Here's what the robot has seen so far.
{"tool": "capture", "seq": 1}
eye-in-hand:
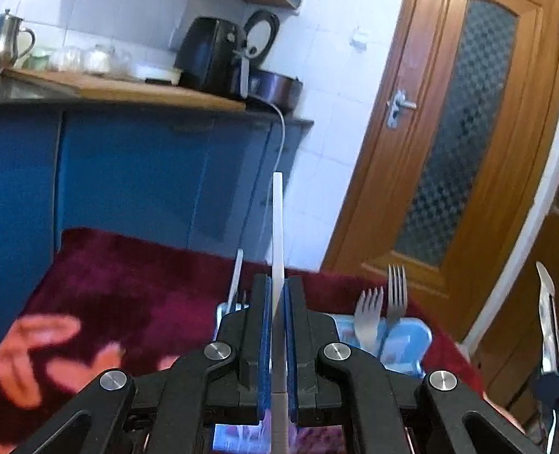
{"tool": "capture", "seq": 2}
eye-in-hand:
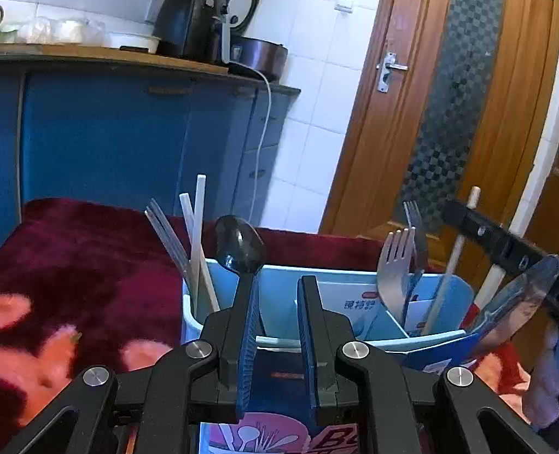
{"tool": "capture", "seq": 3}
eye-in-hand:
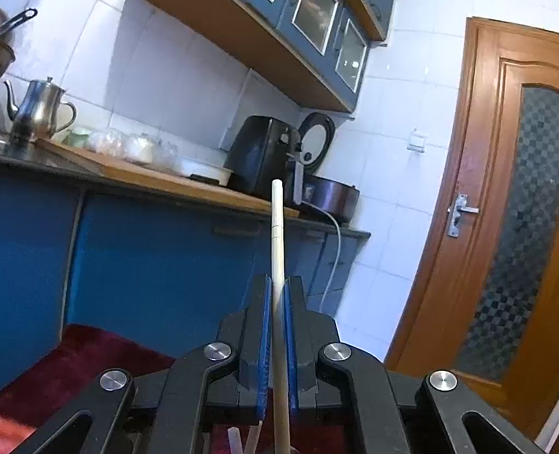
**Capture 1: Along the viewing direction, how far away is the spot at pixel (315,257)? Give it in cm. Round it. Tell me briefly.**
Depth: 172 cm.

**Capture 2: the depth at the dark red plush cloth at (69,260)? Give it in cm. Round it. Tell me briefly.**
29 cm from the camera.

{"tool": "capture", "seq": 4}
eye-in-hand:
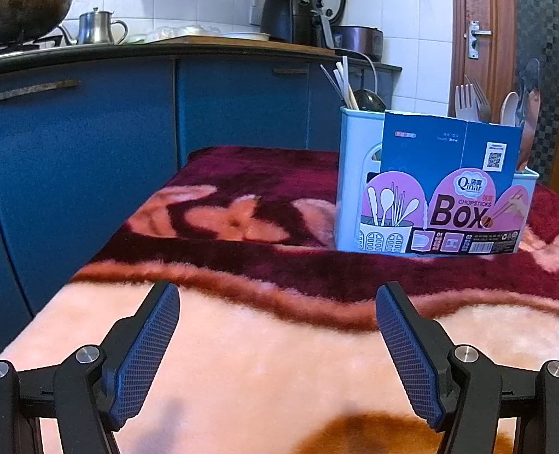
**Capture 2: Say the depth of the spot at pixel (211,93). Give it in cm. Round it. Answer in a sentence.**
I'd say 86 cm.

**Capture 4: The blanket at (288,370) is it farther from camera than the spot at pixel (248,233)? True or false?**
false

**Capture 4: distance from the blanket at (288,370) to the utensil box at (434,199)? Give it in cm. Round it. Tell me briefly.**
Approximately 17 cm.

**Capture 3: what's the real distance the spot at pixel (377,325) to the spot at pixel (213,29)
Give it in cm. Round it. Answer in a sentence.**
They're about 136 cm apart.

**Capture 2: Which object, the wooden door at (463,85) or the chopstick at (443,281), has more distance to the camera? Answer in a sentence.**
I think the wooden door.

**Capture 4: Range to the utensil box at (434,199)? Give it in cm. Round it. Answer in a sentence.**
The camera is 24 cm from the utensil box at (434,199).

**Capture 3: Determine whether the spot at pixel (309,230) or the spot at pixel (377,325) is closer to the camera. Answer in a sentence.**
It looks like the spot at pixel (309,230) is nearer.

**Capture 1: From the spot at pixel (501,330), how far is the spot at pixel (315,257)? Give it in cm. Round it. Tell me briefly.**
About 99 cm, straight-line.

